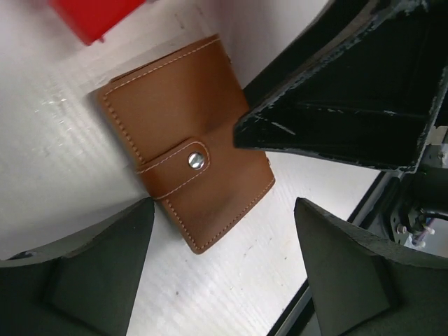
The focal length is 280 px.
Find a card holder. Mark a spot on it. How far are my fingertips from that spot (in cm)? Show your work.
Where the fingertips would meet: at (221, 205), depth ≈ 14.9 cm
Card holder: at (173, 110), depth ≈ 14.0 cm
Ahead = object depth - fingertip depth = 14.0 - 14.9 = -0.9 cm
Right of the fingertips ≈ -2.4 cm
Down from the fingertips ≈ -4.9 cm
Straight-line distance = sqrt(ahead^2 + right^2 + down^2) = sqrt((-0.9)^2 + (-2.4)^2 + (-4.9)^2) = 5.5 cm
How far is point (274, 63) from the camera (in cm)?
16.5
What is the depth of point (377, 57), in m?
0.104
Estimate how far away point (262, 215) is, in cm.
21.2
